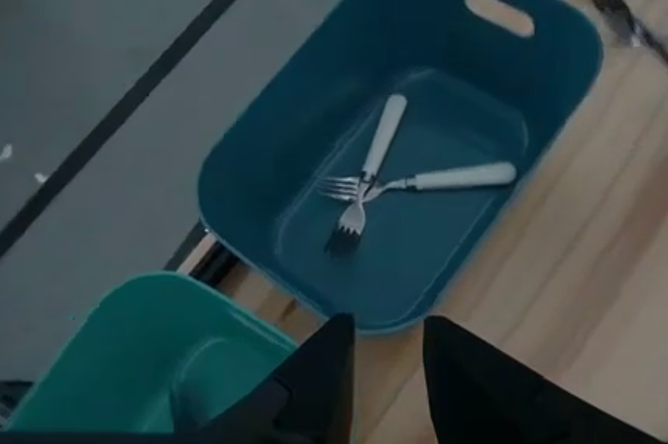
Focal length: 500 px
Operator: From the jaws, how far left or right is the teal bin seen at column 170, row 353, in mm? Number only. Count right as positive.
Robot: -154
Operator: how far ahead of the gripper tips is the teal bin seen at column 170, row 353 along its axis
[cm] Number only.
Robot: 25.0
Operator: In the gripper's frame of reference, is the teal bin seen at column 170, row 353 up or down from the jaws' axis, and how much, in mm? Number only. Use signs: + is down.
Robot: 152
